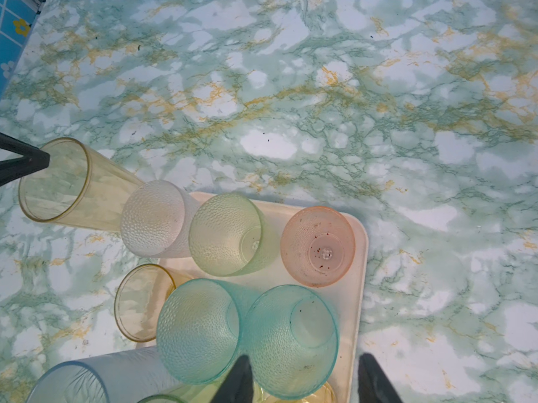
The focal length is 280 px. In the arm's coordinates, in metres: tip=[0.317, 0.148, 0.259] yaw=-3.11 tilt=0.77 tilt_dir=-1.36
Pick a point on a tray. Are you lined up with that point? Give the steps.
Tray: at (344, 293)
Spot straight below the gripper: (330, 328)
Error right in the image ≈ 0.010 m
Error up in the image ≈ 0.027 m
Image right, in the arm's axes = (cos(yaw), sin(yaw)) = (cos(-3.11), sin(-3.11)) = (-1.000, -0.032)
Image up, in the arm's axes = (-sin(yaw), cos(yaw)) = (0.032, -1.000)
Move = error right × image right + error up × image up = 0.010 × (-1.000, -0.032) + 0.027 × (0.032, -1.000) = (-0.009, -0.027) m
Goal = tip + move = (0.317, 0.148) + (-0.009, -0.027) = (0.308, 0.121) m
Length of the move = √((-0.009)² + (-0.027)²) = 0.028 m
Lined up (within 0.02 m)? 0.028 ≥ 0.02, so no
